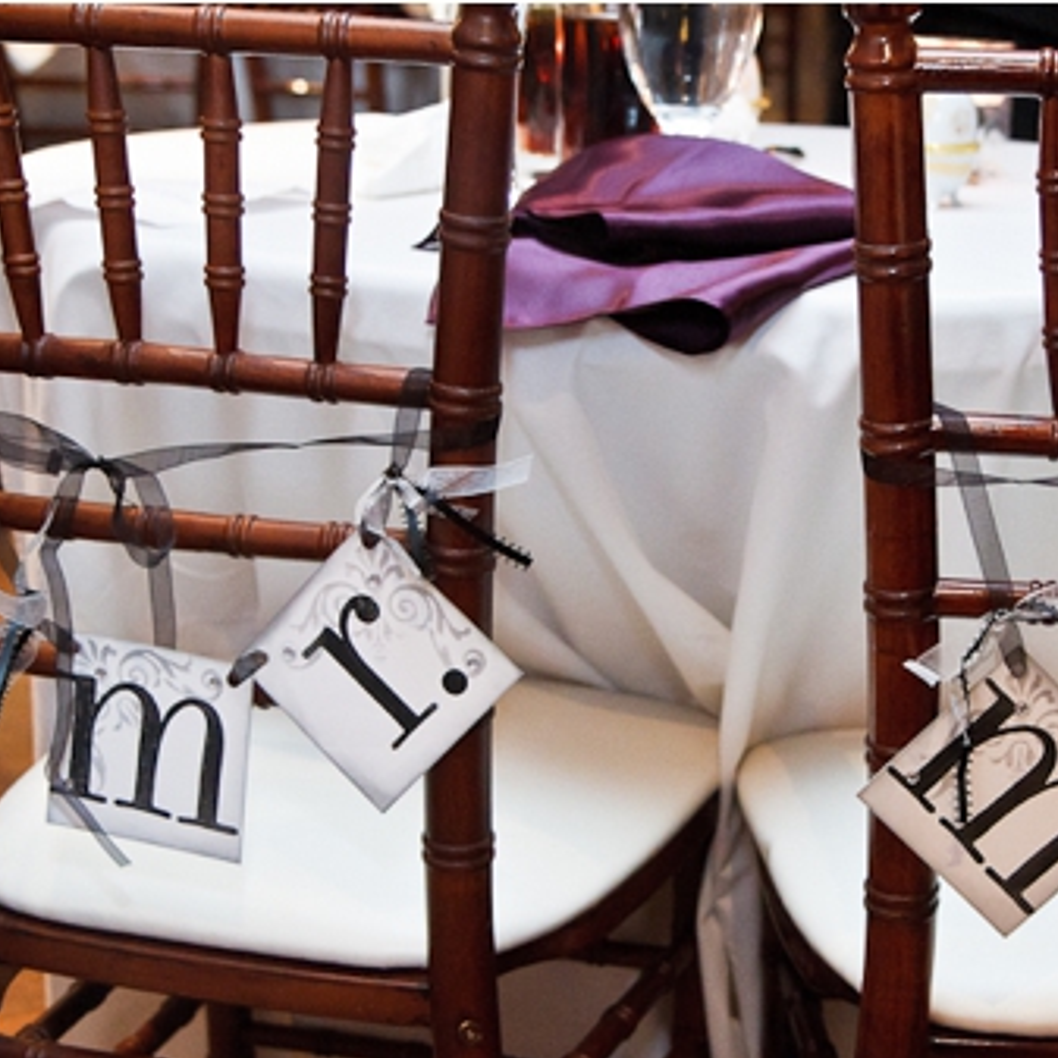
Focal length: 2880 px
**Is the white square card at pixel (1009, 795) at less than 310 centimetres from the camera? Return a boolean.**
True

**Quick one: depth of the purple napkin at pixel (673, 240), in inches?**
76.5 inches

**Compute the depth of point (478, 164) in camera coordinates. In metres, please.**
1.585 metres

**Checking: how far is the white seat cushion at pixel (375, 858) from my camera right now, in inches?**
74.6 inches

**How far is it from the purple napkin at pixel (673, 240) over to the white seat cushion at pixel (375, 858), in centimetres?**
46.0 centimetres

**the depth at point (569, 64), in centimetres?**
239.2 centimetres

